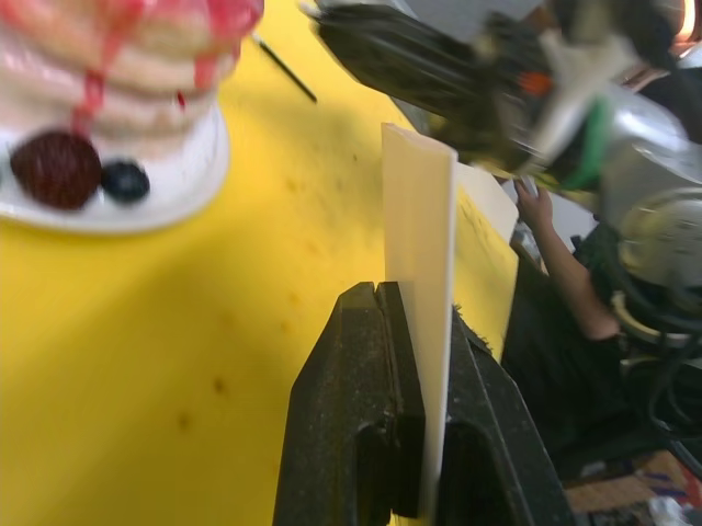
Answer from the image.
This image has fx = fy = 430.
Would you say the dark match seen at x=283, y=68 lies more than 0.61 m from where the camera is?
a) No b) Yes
a) No
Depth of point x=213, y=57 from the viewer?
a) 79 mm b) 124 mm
b) 124 mm
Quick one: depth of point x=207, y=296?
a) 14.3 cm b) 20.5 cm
a) 14.3 cm
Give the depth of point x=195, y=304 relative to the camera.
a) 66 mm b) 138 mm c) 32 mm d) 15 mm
b) 138 mm
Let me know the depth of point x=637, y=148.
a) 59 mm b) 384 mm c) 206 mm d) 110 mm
c) 206 mm
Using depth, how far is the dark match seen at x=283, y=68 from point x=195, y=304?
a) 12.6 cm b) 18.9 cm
b) 18.9 cm
